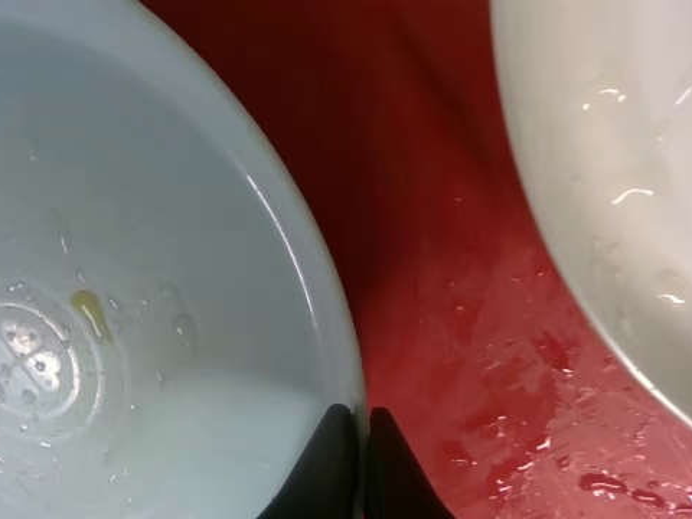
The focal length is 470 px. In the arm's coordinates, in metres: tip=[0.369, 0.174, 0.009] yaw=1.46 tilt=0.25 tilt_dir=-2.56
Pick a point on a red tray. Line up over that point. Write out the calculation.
Red tray: at (551, 389)
Spot straight below the gripper: (367, 392)
Error right in the image ≈ 0.040 m
Error up in the image ≈ 0.004 m
Image right, in the arm's axes = (cos(yaw), sin(yaw)) = (cos(1.46), sin(1.46)) = (0.111, 0.994)
Image up, in the arm's axes = (-sin(yaw), cos(yaw)) = (-0.994, 0.111)
Move = error right · image right + error up · image up = 0.040 · (0.111, 0.994) + 0.004 · (-0.994, 0.111) = (0.000, 0.040) m
Goal = tip + move = (0.369, 0.174) + (0.000, 0.040) = (0.369, 0.214) m
Length of the move = √(0.000² + 0.040²) = 0.040 m
Already lined up (within 0.02 m)? 0.040 ≥ 0.02, so no
